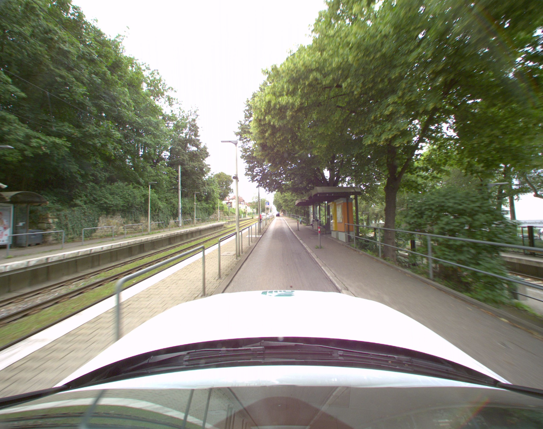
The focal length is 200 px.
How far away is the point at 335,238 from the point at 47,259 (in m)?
12.5

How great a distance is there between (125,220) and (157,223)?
423 centimetres

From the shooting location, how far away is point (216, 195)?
3986cm

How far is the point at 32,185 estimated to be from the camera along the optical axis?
39.3ft

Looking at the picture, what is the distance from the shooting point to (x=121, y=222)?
16539mm

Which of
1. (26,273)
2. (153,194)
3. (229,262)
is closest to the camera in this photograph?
(229,262)

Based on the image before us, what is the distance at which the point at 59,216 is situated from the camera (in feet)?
38.9

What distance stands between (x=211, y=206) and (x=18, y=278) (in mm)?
29043

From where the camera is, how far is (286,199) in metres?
38.1

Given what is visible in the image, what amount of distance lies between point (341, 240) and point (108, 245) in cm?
1233

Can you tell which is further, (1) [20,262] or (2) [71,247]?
(2) [71,247]

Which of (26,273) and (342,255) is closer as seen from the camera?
(342,255)

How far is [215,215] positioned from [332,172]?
32.1 meters

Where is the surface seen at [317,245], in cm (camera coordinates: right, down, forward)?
(181, 135, 875)

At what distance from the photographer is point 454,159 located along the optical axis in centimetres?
724

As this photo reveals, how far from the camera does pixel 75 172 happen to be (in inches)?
483

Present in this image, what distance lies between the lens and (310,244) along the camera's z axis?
9526 millimetres

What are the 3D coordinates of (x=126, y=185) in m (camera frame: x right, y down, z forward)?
(-14.94, -2.74, 20.35)

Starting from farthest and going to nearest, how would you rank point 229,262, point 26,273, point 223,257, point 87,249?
point 87,249 > point 26,273 > point 223,257 > point 229,262

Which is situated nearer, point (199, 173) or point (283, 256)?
point (283, 256)

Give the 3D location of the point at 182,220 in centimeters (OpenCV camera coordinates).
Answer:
(-1233, 100, 2697)

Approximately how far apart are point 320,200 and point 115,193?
15.6 m

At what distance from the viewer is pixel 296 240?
1157 cm
